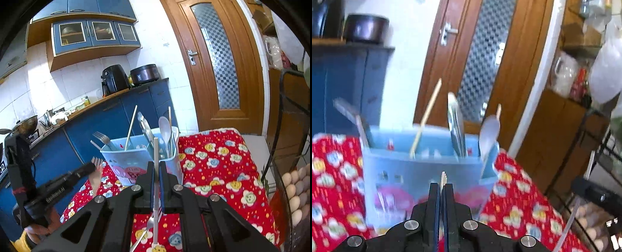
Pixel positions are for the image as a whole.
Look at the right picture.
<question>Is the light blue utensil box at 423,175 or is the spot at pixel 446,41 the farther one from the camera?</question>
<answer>That would be the spot at pixel 446,41.</answer>
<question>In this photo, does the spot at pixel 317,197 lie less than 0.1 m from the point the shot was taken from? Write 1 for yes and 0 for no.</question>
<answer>0</answer>
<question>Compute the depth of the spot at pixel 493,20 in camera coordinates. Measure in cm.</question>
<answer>The spot at pixel 493,20 sits about 123 cm away.</answer>
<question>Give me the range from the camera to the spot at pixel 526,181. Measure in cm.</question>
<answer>It's roughly 46 cm from the lens.</answer>
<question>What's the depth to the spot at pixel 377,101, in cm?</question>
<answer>127 cm.</answer>
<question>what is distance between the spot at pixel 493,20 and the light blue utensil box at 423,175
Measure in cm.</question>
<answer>Around 137 cm, point to point.</answer>
